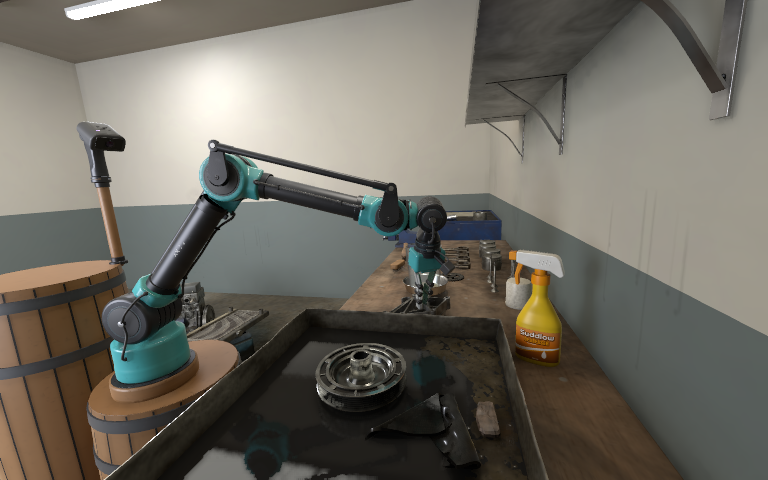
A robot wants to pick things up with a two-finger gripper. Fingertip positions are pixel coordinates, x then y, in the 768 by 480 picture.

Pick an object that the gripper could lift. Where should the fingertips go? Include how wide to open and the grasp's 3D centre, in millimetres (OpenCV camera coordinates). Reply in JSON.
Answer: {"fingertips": [[467, 419], [503, 421]], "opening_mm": 52, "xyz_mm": [151, 269, 459]}

